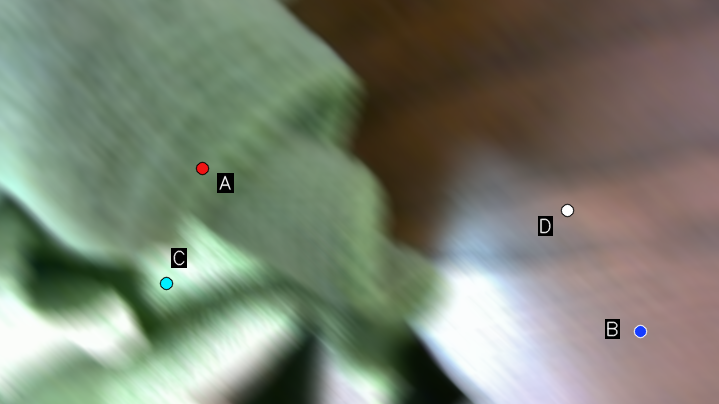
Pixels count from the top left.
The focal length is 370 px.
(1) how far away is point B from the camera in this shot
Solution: 8.9 cm
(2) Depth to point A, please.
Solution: 5.6 cm
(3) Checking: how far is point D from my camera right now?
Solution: 7.5 cm
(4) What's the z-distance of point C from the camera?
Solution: 9.1 cm
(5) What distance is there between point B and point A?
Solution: 10.6 cm
